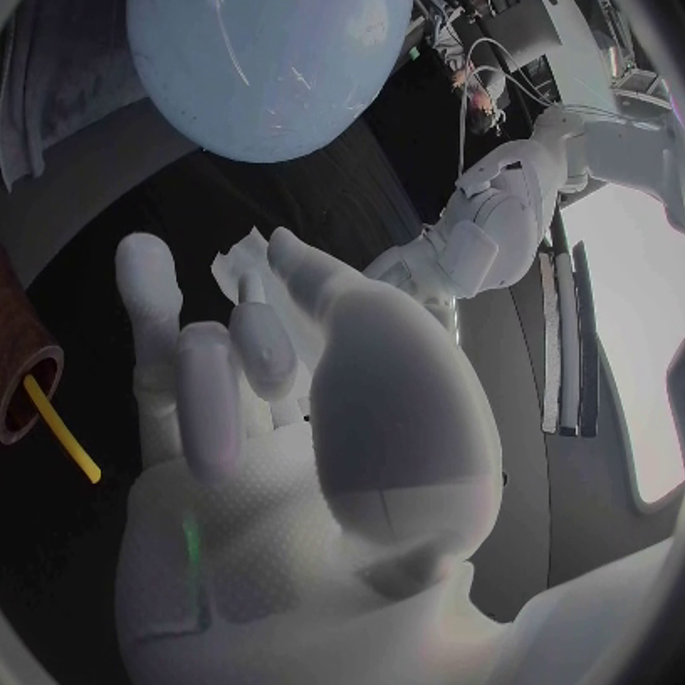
Between the point at (192, 282) and the point at (254, 212), the lens is nearest to the point at (192, 282).
distance from the point at (408, 104) to the point at (489, 355) is roughly 83 in
Along the camera's viewing axis, the point at (343, 202) is 47 in out.
The camera depth at the point at (402, 230) is 74 in.
Seen from the camera, the point at (408, 104) lies at a depth of 72 in.
The point at (489, 355) has a depth from the camera of 62 in.
The point at (192, 282) lies at a distance from the point at (402, 230) of about 70 in.
